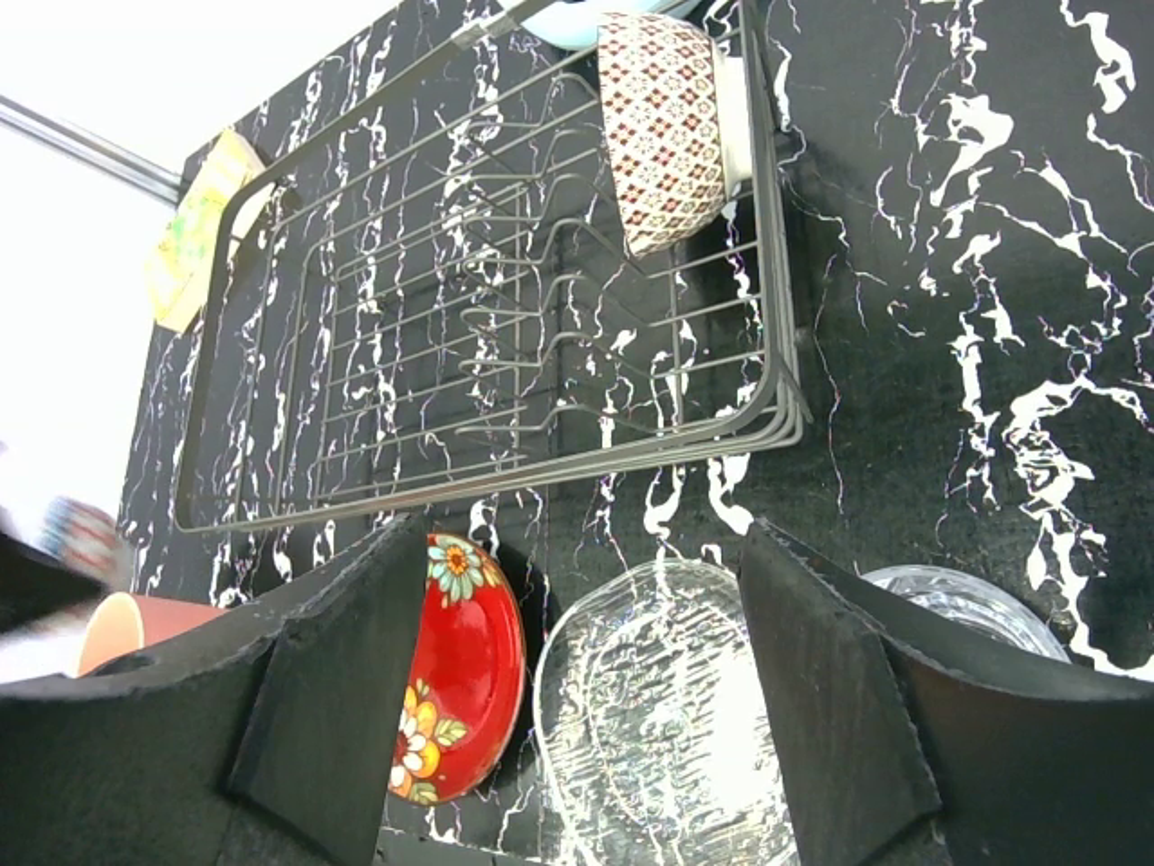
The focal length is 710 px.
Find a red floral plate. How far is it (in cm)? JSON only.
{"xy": [466, 677], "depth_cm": 42.4}
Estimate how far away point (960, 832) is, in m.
0.065
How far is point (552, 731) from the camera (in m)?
0.387
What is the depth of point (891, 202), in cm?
34.7
